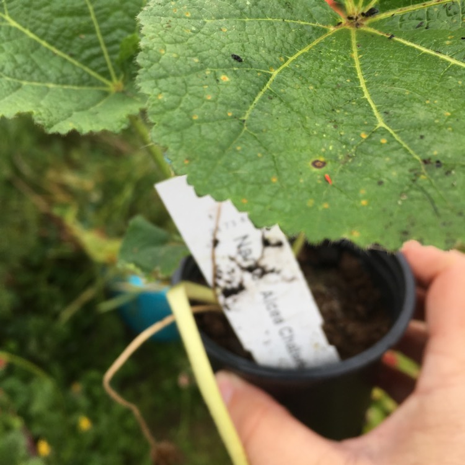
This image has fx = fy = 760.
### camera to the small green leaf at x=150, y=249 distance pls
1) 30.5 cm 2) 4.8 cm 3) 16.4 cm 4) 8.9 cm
1) 30.5 cm

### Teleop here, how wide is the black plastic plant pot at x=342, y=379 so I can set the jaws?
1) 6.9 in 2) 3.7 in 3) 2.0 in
2) 3.7 in

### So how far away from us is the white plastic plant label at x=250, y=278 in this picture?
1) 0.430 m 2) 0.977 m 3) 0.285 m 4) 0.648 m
3) 0.285 m

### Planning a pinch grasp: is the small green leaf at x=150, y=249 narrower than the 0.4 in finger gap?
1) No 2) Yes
1) No

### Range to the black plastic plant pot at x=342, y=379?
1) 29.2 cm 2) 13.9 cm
1) 29.2 cm

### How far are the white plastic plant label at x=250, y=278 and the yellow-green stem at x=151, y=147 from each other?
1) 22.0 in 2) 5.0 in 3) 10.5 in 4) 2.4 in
4) 2.4 in

